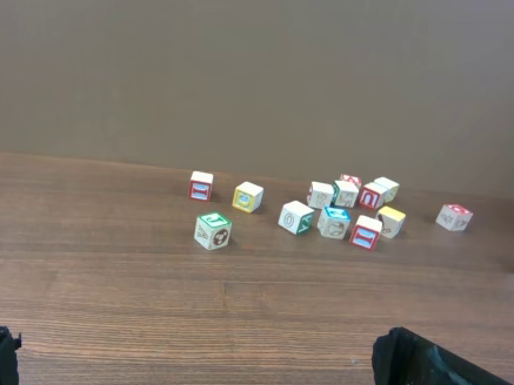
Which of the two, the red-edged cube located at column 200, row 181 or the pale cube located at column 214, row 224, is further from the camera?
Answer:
The red-edged cube.
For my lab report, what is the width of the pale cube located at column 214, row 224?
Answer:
0.040 meters.
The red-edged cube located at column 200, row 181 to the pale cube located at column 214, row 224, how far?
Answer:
0.115 meters.
